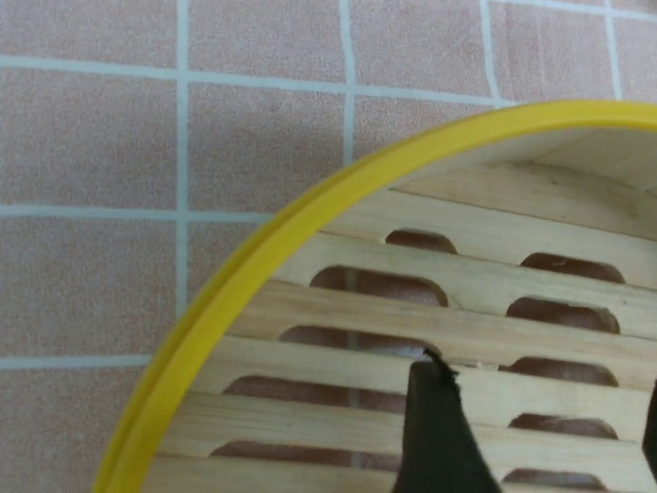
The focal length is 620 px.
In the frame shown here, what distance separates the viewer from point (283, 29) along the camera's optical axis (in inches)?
7.44

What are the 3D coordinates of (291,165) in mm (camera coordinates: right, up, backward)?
(-11, 24, -184)

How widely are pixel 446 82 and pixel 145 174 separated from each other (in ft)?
0.330

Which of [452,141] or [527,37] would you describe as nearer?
[452,141]

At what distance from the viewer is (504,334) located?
166 millimetres

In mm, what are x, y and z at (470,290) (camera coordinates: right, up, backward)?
(38, -12, -166)

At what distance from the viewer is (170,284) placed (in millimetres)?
168

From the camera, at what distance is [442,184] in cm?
16.8

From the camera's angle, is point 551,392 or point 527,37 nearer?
point 551,392

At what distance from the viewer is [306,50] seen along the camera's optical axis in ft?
0.625

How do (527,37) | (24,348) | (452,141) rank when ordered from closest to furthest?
(452,141)
(24,348)
(527,37)

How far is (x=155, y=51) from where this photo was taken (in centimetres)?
17.7

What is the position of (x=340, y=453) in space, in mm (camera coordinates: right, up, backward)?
(3, -53, -158)

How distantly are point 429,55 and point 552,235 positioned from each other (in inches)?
2.83

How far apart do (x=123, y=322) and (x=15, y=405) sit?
3.2 centimetres

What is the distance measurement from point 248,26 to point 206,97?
2.6cm

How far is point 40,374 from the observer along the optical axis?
0.511 ft

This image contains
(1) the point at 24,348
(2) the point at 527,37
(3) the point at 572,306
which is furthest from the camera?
(2) the point at 527,37

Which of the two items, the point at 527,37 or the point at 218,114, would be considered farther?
the point at 527,37

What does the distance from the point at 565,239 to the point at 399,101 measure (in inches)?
2.60

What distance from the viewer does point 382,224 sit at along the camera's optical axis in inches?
6.36

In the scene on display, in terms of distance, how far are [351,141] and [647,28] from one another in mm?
127

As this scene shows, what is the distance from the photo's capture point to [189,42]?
181 millimetres
